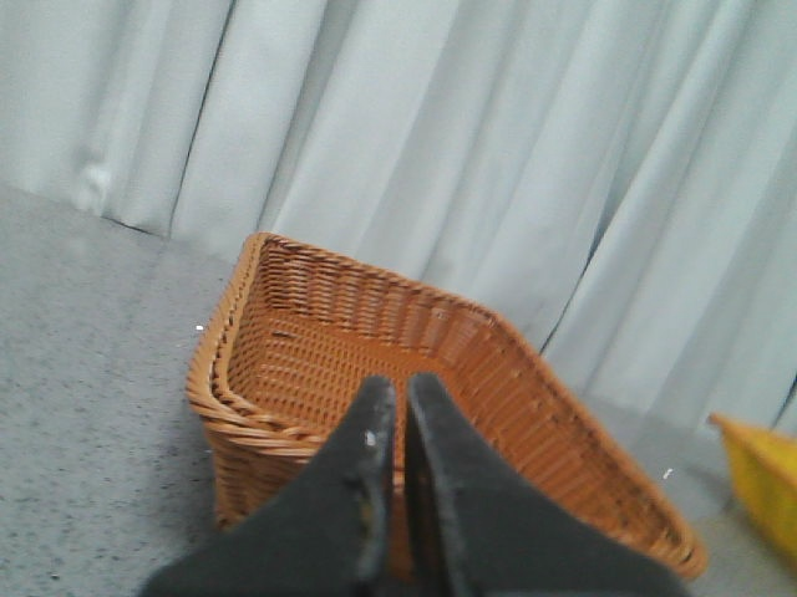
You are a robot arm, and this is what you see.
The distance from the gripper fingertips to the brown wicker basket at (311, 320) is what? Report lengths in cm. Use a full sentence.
The gap from the gripper tips to the brown wicker basket at (311, 320) is around 41.9 cm.
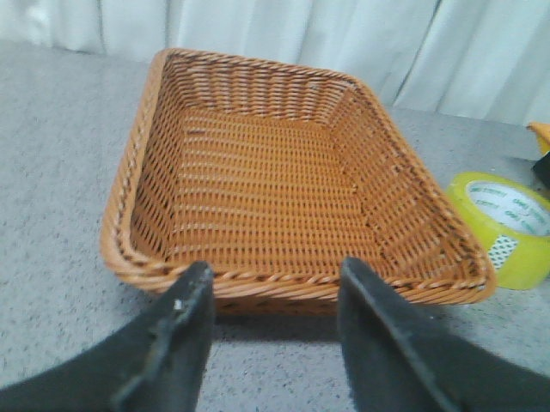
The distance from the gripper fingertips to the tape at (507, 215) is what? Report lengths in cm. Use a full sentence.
The gap from the gripper tips to the tape at (507, 215) is around 38.8 cm.
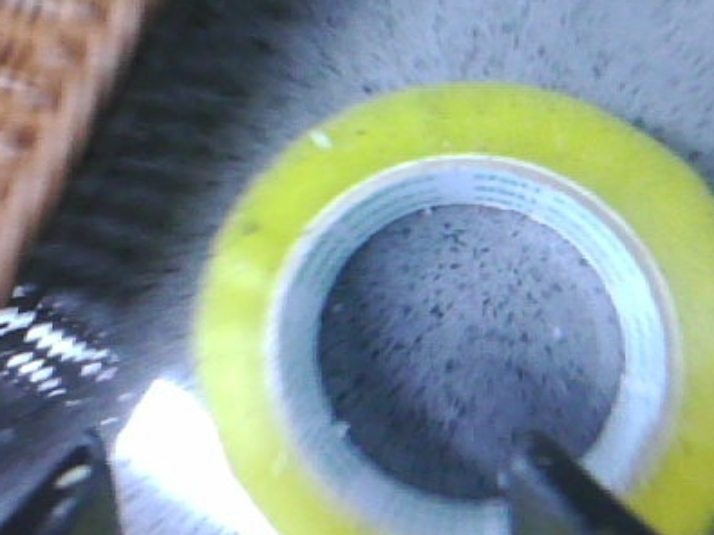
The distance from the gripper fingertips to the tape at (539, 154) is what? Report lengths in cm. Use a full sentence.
The gap from the gripper tips to the tape at (539, 154) is around 9.3 cm.
